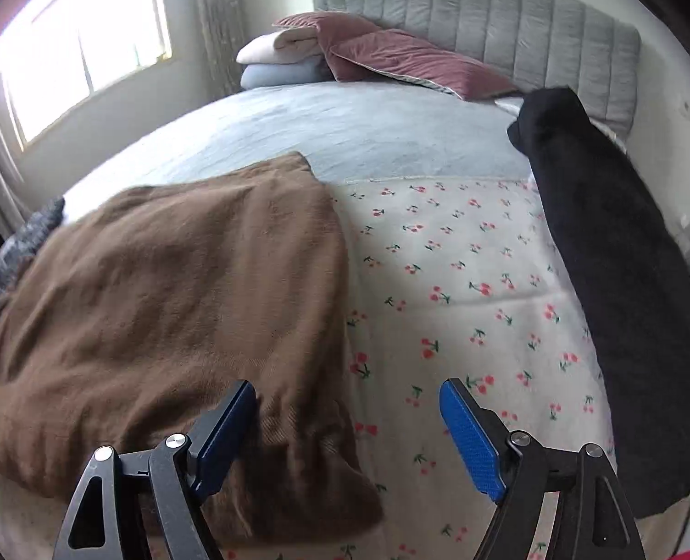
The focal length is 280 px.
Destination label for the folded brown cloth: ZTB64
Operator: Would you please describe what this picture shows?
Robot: Two gripper jaws with blue pads are in front of a bed where a brown cloth and a dark garment or cloth lie over a cherry-patterned sheet, with pillows and a padded headboard behind.
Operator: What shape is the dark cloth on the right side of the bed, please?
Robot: Long and narrow
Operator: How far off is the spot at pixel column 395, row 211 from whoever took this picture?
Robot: approximately 24.6 cm
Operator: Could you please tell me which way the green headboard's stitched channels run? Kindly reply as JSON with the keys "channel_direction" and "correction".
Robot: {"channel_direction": "vertical", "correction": "The headboard is grey, not green."}
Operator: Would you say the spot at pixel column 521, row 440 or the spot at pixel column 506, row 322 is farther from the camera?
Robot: the spot at pixel column 506, row 322
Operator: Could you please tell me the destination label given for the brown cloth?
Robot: The destination label for the brown cloth is ZTB64.
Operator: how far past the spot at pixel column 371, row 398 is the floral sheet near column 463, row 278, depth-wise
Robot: approximately 5.1 cm
